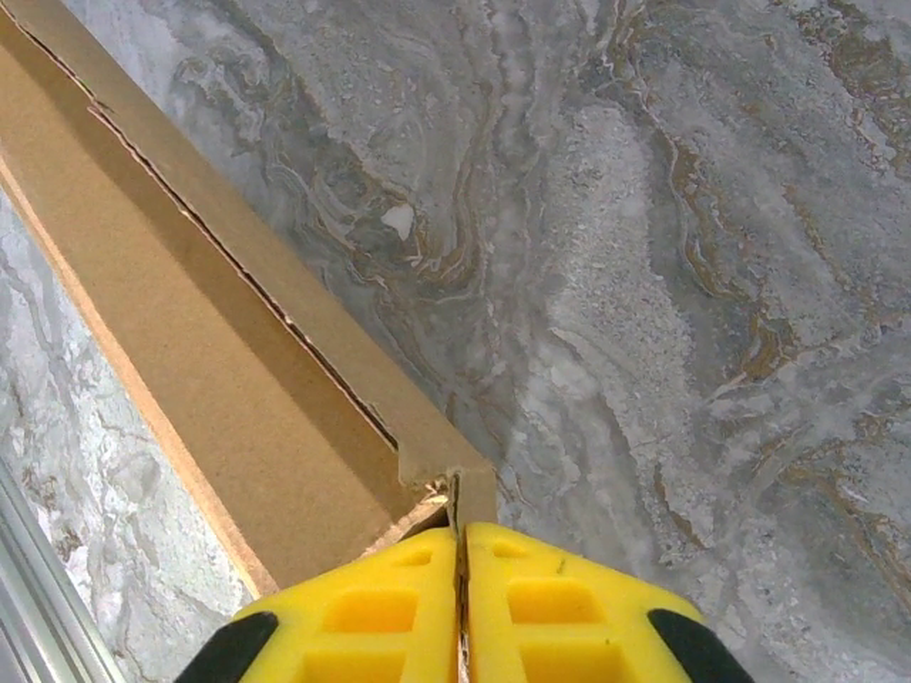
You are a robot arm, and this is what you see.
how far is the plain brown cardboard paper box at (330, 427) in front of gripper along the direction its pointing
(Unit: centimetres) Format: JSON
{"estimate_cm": 2.9}
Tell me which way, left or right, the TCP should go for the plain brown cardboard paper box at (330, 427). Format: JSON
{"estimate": "left"}
